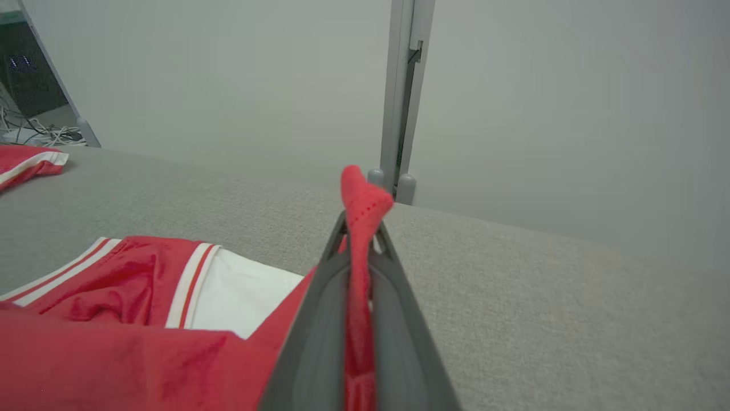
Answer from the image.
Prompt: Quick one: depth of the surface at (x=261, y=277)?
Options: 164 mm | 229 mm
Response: 229 mm

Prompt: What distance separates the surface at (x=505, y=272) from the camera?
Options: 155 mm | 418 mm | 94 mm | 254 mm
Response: 254 mm

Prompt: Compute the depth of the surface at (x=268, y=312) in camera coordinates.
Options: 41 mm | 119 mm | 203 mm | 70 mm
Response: 203 mm

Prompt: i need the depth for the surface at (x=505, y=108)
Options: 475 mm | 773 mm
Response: 475 mm

